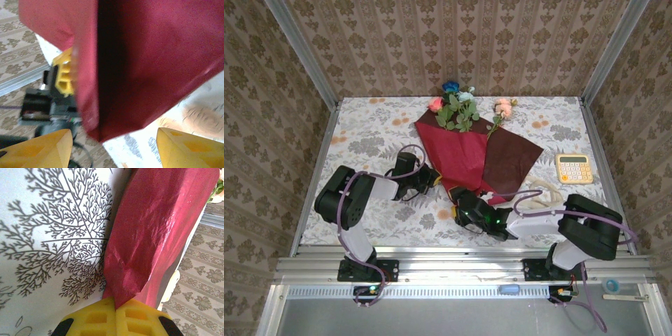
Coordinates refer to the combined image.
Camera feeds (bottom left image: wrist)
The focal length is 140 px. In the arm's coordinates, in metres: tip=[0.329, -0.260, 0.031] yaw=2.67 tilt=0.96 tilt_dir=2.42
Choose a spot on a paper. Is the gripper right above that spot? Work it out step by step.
Paper: at (157, 238)
Going straight down, the gripper lands at: (99, 291)
Gap right in the image ~ 0.014 m
Gap up in the image ~ 0.049 m
Image right, in the arm's axes = (cos(yaw), sin(yaw)) = (cos(2.67), sin(2.67)) = (-0.891, 0.454)
Image up, in the arm's axes = (-sin(yaw), cos(yaw)) = (-0.454, -0.891)
Move = gap right * image right + gap up * image up = 0.014 * (-0.891, 0.454) + 0.049 * (-0.454, -0.891) = (-0.035, -0.037) m
Target = tip + move = (0.329, -0.260) + (-0.035, -0.037) = (0.294, -0.297) m
Length of the move = sqrt((-0.035)**2 + (-0.037)**2) = 0.051 m
Lined up (within 0.02 m)? 0.051 >= 0.02, so no
